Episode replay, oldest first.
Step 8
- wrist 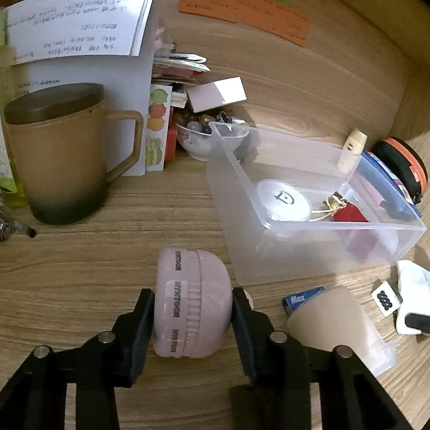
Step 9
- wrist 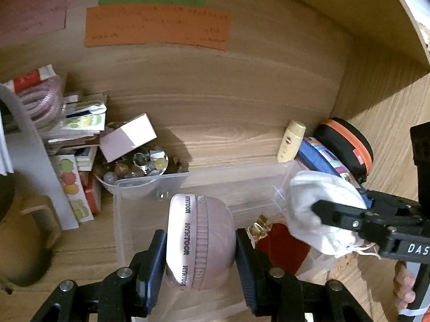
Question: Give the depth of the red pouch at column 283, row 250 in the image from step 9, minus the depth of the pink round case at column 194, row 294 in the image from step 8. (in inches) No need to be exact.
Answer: 5 in

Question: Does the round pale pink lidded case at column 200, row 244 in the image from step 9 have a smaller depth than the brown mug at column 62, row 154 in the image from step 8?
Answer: yep

